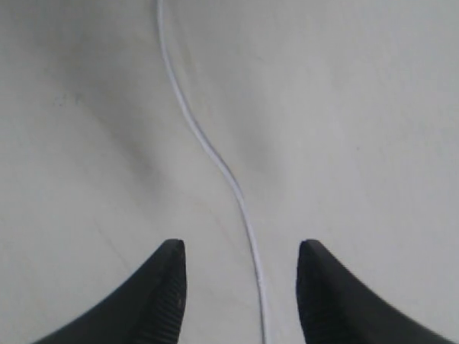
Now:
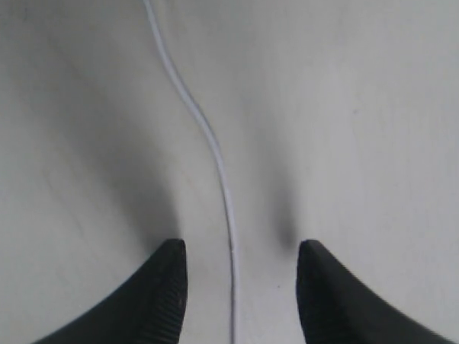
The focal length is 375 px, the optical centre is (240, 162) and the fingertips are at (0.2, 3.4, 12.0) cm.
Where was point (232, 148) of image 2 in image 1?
[252, 188]
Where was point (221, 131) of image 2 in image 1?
[241, 175]
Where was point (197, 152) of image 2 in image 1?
[222, 195]
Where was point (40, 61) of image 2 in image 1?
[91, 132]
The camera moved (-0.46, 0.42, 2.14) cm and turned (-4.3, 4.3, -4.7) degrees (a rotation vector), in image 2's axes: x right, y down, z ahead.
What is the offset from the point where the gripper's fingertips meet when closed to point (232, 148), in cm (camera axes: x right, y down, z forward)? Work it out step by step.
In image 1: (252, 188)
Lens distortion: small
With the camera's turn undone = (252, 188) rotated by (4.3, -4.3, 4.7) degrees = (223, 160)
Shift in y = 160 - 148 = 12 px
Pixels from centre = 160 - 162 = -2 px
Depth = (focal length * move down - pixels from centre * move ahead) / shift = (375 * 0.42 - (-2) * 2.14) / 12 = (157.5 - (-4.28)) / 12 = 161.78 / 12 = 13.5 cm
Right of the camera = (x - centre x) * depth / focal length = (232 - 240) * 13.5 / 375 = -0.3 cm
Down from the camera = (y - centre y) * depth / focal length = (148 - 162) * 13.5 / 375 = -0.5 cm
Offset = (right, down, depth) - fingertips = (-0.3, -0.5, 13.5) - (0.2, 3.4, 12.0) = (-0.5, -3.9, 1.5) cm
Between the fingers? no
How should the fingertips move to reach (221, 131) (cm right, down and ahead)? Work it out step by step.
In image 1: (241, 175)
Lens distortion: small
With the camera's turn undone = (241, 175) rotated by (4.3, -4.3, 4.7) degrees = (213, 146)
Shift in y = 146 - 131 = 15 px
Pixels from centre = 146 - 162 = -16 px
Depth = (focal length * move down - pixels from centre * move ahead) / shift = (375 * 0.42 - (-16) * 2.14) / 15 = (157.5 - (-34.24)) / 15 = 191.74 / 15 = 12.8 cm
Right of the camera = (x - centre x) * depth / focal length = (221 - 240) * 12.8 / 375 = -0.6 cm
Down from the camera = (y - centre y) * depth / focal length = (131 - 162) * 12.8 / 375 = -1.1 cm
Offset = (right, down, depth) - fingertips = (-0.6, -1.1, 12.8) - (0.2, 3.4, 12.0) = (-0.8, -4.5, 0.8) cm
Between the fingers? no
